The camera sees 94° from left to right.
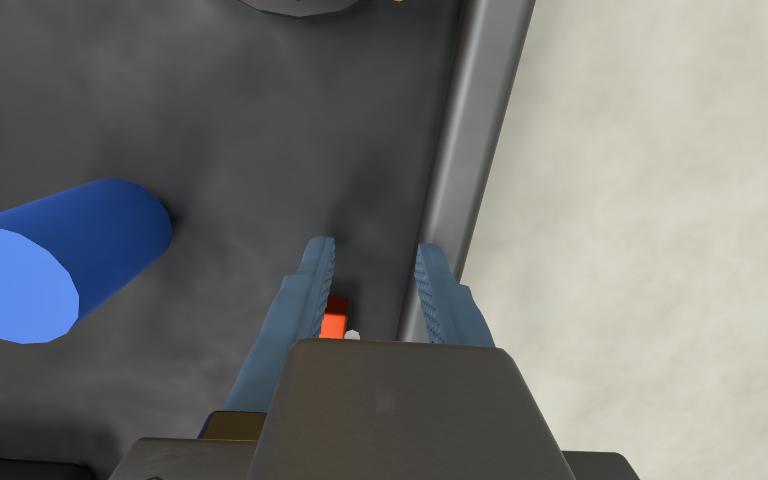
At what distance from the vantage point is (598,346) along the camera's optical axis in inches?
50.88

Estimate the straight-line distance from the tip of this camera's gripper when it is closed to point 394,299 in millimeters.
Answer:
35

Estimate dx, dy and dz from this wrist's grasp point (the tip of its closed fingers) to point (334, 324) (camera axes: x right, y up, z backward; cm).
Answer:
(-2.0, -3.4, -0.7)

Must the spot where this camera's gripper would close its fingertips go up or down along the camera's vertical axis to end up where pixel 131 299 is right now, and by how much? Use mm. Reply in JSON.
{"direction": "down", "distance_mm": 23}

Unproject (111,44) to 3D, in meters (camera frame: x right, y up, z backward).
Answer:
(-0.107, 0.077, -0.142)

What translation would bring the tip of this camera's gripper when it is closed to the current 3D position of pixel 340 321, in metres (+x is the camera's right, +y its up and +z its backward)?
(-0.017, -0.032, -0.006)

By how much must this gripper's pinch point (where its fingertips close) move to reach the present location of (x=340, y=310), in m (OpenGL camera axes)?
(-0.017, -0.027, -0.009)

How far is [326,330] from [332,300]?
0.016 metres

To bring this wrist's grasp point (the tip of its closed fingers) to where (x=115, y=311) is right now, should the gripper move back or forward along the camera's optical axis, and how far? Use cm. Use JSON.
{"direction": "forward", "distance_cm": 2.1}

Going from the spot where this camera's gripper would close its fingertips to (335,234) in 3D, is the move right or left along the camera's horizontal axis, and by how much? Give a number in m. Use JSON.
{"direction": "left", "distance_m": 0.020}

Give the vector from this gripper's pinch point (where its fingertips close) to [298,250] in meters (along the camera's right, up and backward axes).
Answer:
(-0.039, 0.002, -0.011)

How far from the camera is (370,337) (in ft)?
0.660

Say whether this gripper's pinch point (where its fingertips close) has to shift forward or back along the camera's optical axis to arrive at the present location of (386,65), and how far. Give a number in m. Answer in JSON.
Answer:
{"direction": "back", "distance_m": 0.021}

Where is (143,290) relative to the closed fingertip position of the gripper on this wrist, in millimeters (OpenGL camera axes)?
(-120, -18, -16)

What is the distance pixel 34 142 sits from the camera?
155 millimetres

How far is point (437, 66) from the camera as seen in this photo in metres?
0.149

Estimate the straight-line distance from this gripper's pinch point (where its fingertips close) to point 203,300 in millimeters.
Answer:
96

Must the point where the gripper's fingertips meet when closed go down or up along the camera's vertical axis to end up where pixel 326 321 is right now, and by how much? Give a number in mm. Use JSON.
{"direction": "down", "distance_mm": 32}
